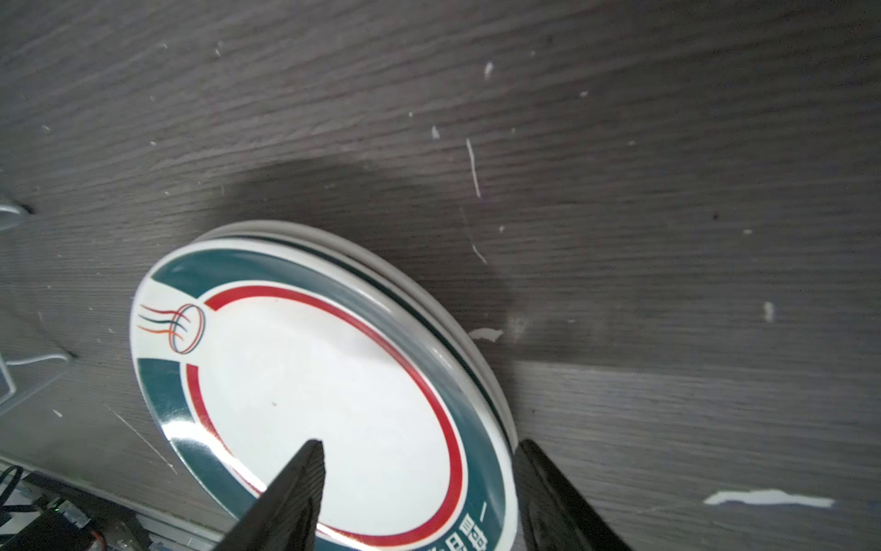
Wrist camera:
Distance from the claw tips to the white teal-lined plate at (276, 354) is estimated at seven centimetres.
